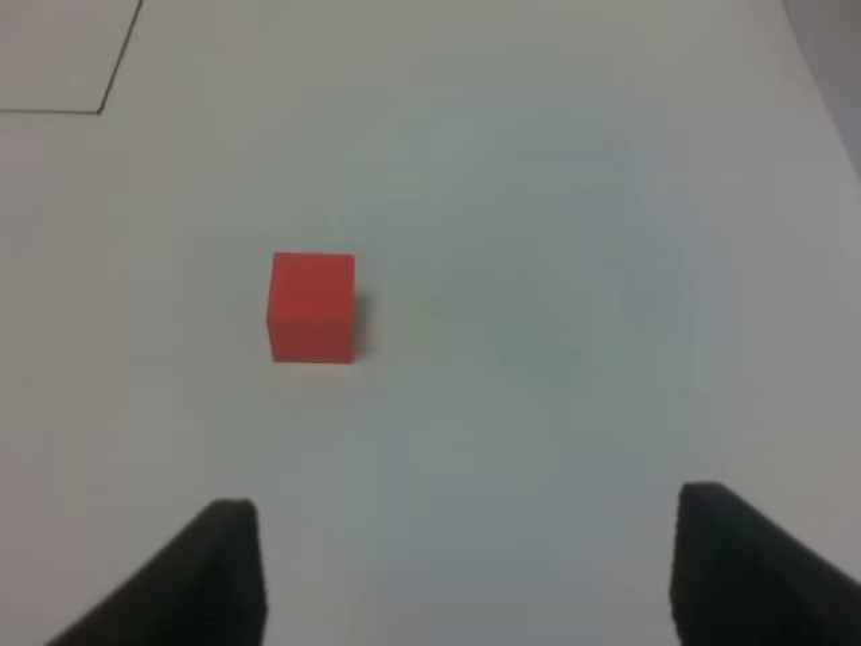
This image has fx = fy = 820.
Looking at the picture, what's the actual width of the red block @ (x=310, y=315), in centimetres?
Approximately 3.9 cm.
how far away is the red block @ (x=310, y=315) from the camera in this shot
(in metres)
Approximately 0.383 m.
